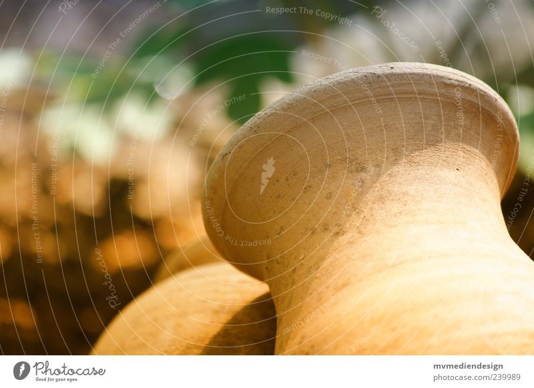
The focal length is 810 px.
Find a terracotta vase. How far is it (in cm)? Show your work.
Location: (196, 317)
Edges: (100, 337), (272, 306)
Size in the image = sqrt((272 - 100)**2 + (337 - 306)**2) = 175 px
Real size ~ 12.0 cm
Distance = focal length * real size / size in the image = 810 * 12.0 / 175 = 55.5 cm
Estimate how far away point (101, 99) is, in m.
0.655
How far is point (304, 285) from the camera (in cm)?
44.5
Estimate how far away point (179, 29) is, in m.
0.707
